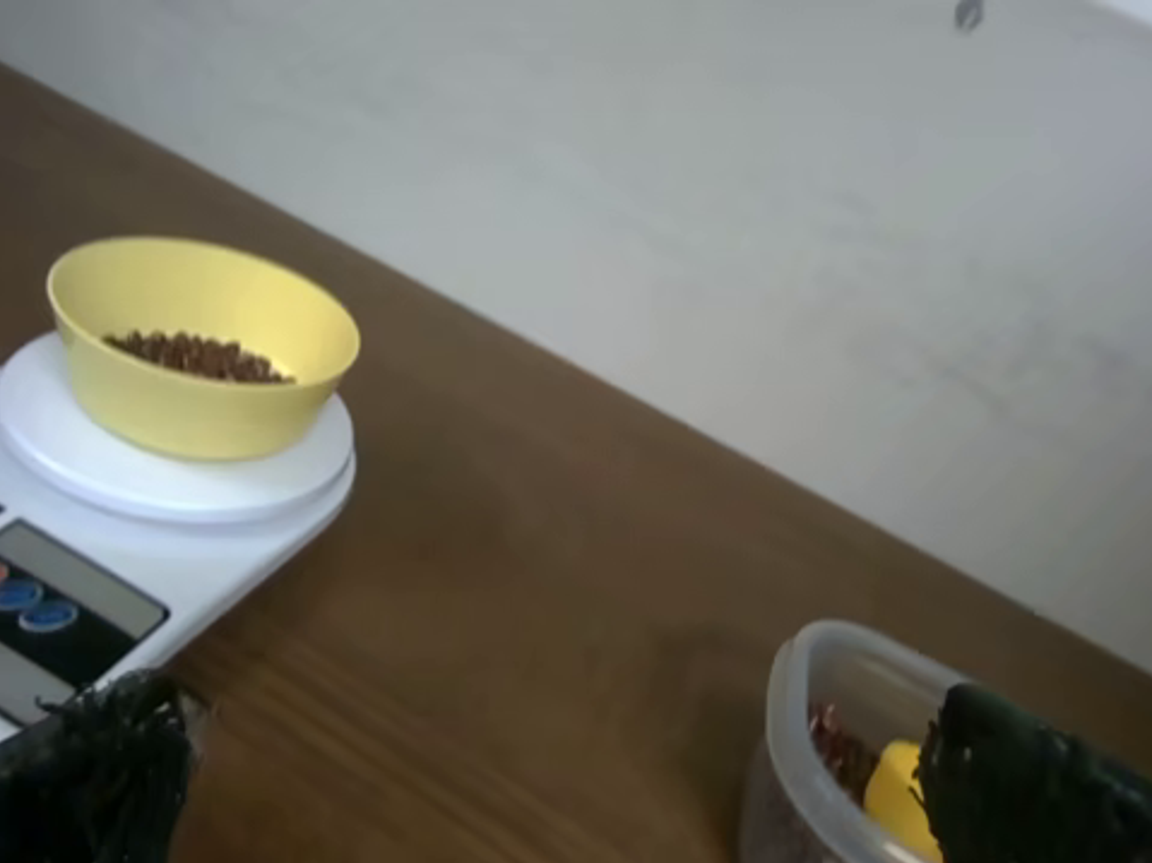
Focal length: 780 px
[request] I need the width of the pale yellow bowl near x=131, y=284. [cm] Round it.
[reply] 11 centimetres
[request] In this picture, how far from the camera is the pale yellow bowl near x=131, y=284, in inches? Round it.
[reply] 14 inches
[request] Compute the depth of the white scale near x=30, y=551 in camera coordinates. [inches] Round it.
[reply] 10 inches
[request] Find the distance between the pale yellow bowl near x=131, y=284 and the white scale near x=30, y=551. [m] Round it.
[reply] 0.14 metres
